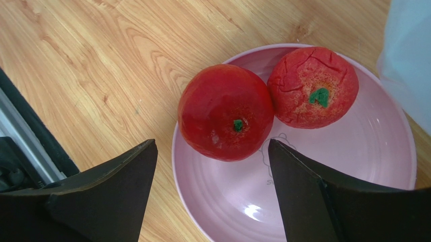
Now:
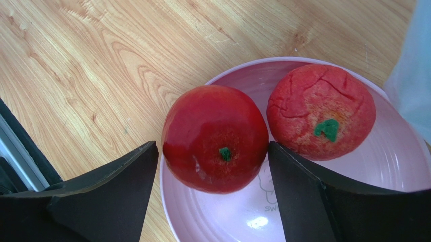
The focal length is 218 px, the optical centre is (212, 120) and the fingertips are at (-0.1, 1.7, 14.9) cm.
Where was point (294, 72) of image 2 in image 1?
[288, 55]
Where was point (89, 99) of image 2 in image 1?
[102, 81]
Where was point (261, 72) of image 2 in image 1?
[265, 58]
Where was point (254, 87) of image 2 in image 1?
[258, 72]
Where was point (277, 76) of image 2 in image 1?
[277, 61]
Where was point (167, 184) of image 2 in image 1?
[178, 157]
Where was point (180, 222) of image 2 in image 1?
[189, 194]
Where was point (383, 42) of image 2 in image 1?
[371, 34]
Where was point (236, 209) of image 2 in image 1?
[239, 180]
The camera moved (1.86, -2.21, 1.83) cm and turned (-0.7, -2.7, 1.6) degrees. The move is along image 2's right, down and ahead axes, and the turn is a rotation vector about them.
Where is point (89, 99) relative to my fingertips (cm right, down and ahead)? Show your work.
In image 1: (102, 81)
Lens distortion: small
With the camera's turn undone = (102, 81) rotated by (0.7, 2.7, -1.6) degrees = (113, 82)
Shift in x = 113 - 89 = 24 px
Pixels from centre = 113 - 212 = -99 px
Depth = (focal length × move right - pixels from centre × move ahead) / shift = (218 × 1.86 - (-99) × 1.83) / 24 = (405.48 - (-181.17)) / 24 = 586.65 / 24 = 24.4 cm
Right of the camera = (x - centre x) × depth / focal length = (89 - 212) × 24.4 / 218 = -13.8 cm
Down from the camera = (y - centre y) × depth / focal length = (99 - 120) × 24.4 / 218 = -2.4 cm
Offset = (right, down, depth) - fingertips = (-13.8, -2.4, 24.4) - (-0.1, 1.7, 14.9) = (-13.7, -4.1, 9.5) cm
Between the fingers? no
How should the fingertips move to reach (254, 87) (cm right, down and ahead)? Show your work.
In image 1: (258, 72)
Lens distortion: small
With the camera's turn undone = (258, 72) rotated by (0.7, 2.7, -1.6) degrees = (268, 67)
Shift in y = 67 - 87 = -20 px
Pixels from centre = 67 - 120 = -53 px
Depth = (focal length × move down - pixels from centre × move ahead) / shift = (218 × (-2.21) - (-53) × 1.83) / (-20) = (-481.78 - (-96.99)) / (-20) = -384.79 / (-20) = 19.2 cm
Right of the camera = (x - centre x) × depth / focal length = (254 - 212) × 19.2 / 218 = 3.7 cm
Down from the camera = (y - centre y) × depth / focal length = (87 - 120) × 19.2 / 218 = -2.9 cm
Offset = (right, down, depth) - fingertips = (3.7, -2.9, 19.2) - (-0.1, 1.7, 14.9) = (3.8, -4.6, 4.3) cm
Between the fingers? no
